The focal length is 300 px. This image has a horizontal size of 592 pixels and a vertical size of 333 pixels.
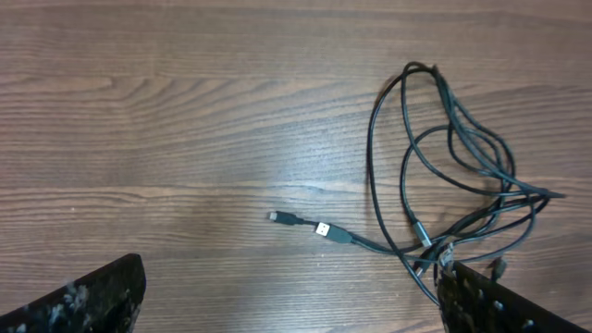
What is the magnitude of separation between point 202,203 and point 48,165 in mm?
169

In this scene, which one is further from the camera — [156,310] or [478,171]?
[478,171]

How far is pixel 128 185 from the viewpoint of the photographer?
32.7cm

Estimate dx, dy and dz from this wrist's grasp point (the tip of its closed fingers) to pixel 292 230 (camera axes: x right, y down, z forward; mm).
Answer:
(-4, 38, 244)

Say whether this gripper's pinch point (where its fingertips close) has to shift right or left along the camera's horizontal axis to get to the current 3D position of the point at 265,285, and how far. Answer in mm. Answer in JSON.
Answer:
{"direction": "left", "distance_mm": 34}

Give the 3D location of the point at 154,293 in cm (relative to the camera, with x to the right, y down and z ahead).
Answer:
(-15.3, 13.5, 31.8)

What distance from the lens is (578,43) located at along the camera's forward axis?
15.87 inches

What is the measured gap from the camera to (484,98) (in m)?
0.381

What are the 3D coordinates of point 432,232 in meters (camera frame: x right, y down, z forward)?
(0.161, 0.078, 0.356)

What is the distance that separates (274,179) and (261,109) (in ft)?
0.273

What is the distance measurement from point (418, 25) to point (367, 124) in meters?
0.150

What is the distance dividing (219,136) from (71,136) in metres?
0.160

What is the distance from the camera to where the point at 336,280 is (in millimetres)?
339

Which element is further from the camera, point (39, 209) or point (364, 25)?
point (364, 25)

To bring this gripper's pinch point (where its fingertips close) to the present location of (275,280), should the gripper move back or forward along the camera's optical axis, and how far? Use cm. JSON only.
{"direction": "forward", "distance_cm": 23.7}

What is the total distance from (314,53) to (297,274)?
260mm

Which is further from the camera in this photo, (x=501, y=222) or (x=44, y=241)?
(x=501, y=222)

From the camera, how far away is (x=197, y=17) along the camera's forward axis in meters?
0.354

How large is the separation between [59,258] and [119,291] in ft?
1.023

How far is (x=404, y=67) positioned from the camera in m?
0.373

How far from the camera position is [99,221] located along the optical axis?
1.050 feet

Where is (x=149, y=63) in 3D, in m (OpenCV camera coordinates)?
(-0.170, -0.119, 0.343)

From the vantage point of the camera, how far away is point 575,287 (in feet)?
1.204

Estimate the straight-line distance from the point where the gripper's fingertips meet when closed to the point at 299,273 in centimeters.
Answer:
25.5

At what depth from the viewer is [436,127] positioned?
14.52 inches
